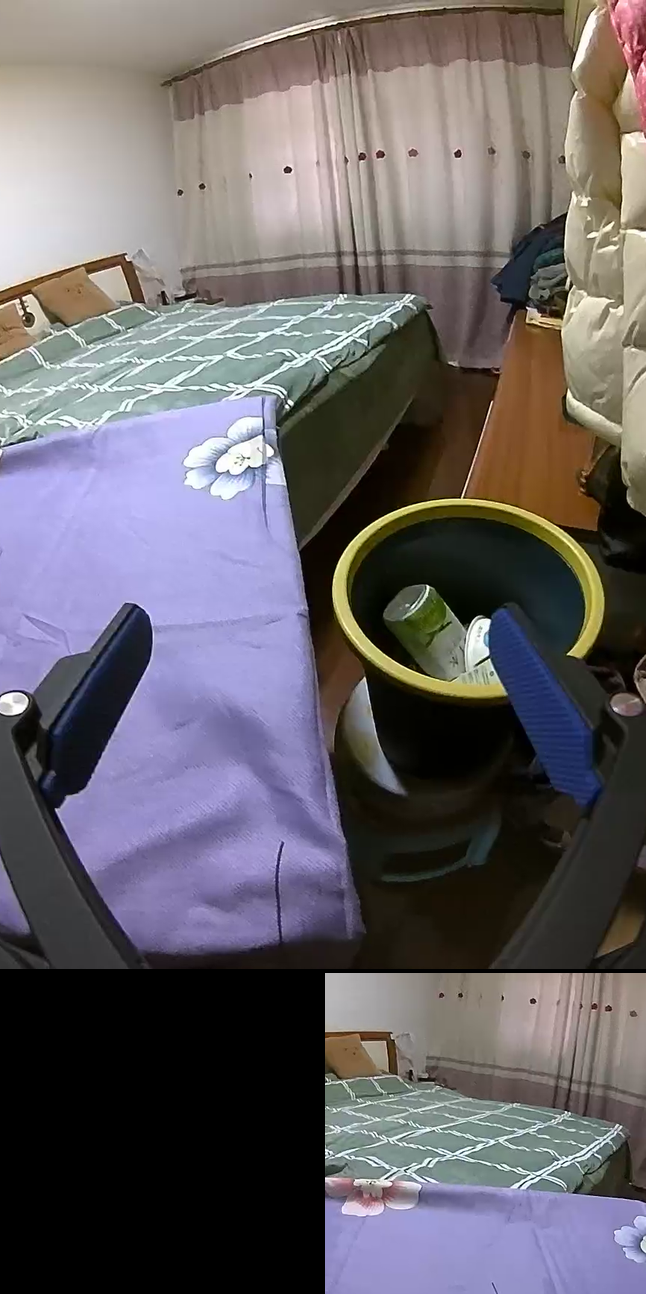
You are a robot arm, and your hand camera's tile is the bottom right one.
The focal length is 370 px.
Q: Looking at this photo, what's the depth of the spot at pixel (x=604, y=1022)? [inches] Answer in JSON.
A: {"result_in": 116.7}
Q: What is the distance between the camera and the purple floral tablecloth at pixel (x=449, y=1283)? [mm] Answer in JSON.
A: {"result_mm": 384}
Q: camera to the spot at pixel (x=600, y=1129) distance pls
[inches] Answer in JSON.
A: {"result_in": 84.3}
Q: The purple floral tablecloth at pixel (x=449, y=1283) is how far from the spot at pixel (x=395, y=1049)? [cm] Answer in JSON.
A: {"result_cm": 312.9}
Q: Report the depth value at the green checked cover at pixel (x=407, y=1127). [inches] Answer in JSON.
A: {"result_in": 69.4}
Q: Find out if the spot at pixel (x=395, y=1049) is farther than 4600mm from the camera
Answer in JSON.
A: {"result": false}
